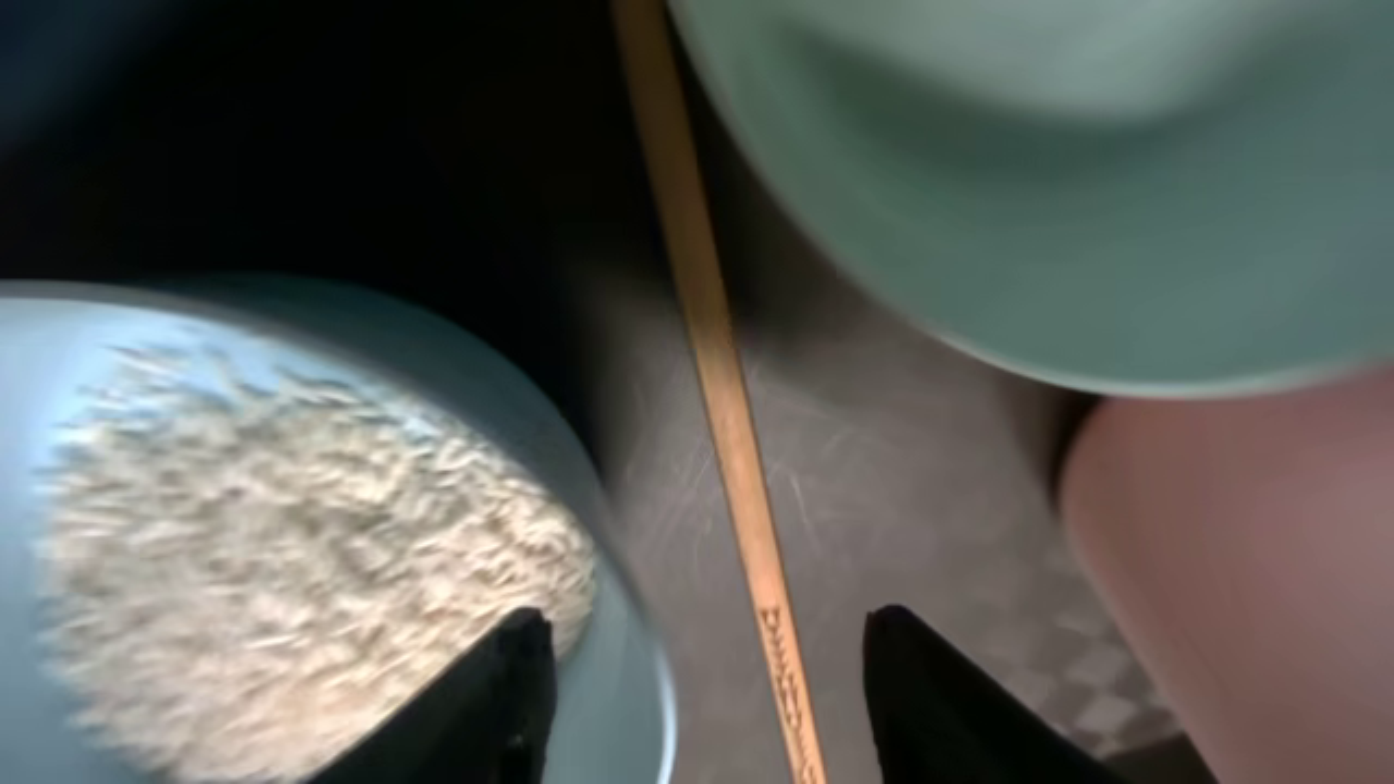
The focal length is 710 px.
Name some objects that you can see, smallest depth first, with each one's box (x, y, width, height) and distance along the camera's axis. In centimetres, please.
green bowl: [673, 0, 721, 396]; 9.9 cm
wooden chopstick: [612, 0, 214, 784]; 9.9 cm
white rice: [41, 348, 554, 434]; 11.9 cm

